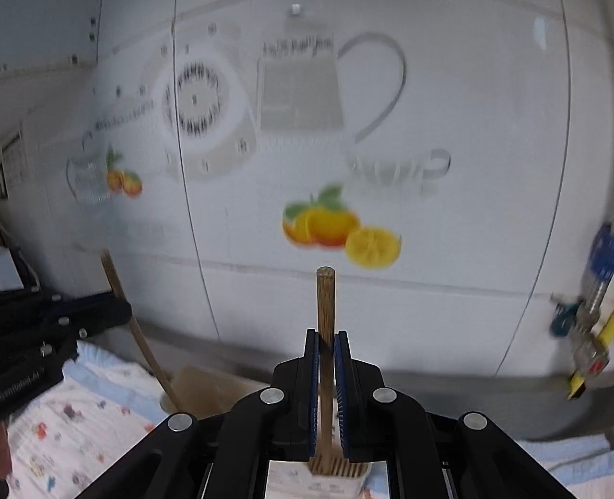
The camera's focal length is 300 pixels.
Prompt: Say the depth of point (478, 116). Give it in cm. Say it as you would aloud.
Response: seventeen centimetres

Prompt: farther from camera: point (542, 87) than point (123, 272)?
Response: no

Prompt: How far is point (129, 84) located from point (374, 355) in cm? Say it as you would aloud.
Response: thirty-eight centimetres

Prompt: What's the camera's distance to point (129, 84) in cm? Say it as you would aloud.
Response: twenty-three centimetres

